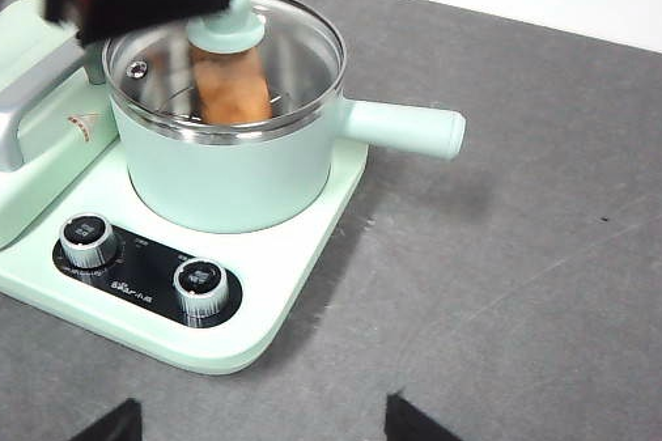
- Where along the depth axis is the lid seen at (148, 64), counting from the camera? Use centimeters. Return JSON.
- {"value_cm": 40.9}
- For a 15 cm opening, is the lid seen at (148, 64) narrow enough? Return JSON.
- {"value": true}
